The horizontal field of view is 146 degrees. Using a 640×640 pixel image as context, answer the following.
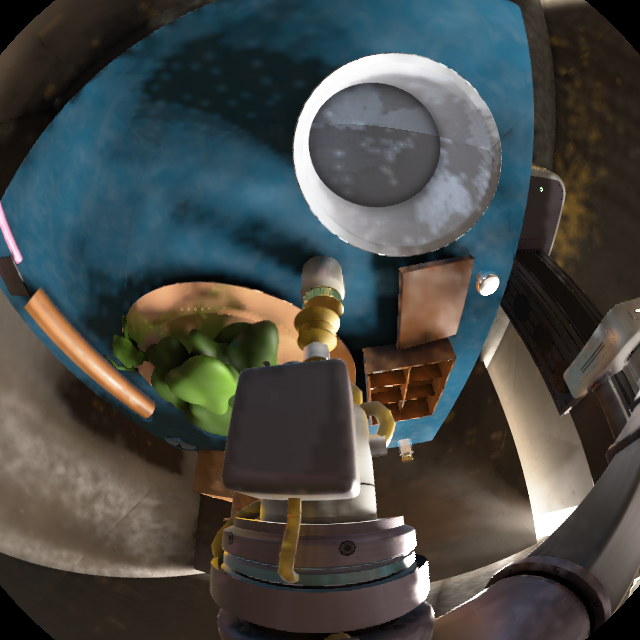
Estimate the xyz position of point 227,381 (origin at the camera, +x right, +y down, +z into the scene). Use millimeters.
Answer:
(-150, 100, 381)

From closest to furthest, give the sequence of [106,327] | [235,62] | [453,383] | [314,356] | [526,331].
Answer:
[314,356], [235,62], [106,327], [453,383], [526,331]

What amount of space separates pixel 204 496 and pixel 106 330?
1706 mm

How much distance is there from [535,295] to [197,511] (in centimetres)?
238.2

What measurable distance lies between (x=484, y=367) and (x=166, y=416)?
2.236 metres

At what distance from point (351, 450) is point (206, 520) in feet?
6.919

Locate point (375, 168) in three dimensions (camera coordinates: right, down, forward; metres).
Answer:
(0.066, -0.180, 0.256)

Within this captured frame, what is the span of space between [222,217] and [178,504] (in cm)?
187.0

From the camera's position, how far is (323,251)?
0.343 metres

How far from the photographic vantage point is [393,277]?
37.4 cm

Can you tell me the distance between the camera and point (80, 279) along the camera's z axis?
0.348 meters

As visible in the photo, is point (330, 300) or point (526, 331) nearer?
point (330, 300)

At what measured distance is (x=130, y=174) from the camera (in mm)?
235

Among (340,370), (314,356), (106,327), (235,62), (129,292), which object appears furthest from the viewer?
(106,327)

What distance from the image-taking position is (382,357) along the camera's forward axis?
0.467 metres

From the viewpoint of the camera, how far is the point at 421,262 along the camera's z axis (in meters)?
0.354

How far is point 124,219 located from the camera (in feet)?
0.923

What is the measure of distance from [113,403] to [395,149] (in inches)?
49.13

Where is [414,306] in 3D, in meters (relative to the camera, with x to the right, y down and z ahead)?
(0.152, -0.022, 0.383)

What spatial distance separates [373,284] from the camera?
384mm

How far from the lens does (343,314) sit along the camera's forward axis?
0.429 metres

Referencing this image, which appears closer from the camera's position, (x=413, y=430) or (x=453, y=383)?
(x=453, y=383)

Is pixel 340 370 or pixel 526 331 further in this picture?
pixel 526 331
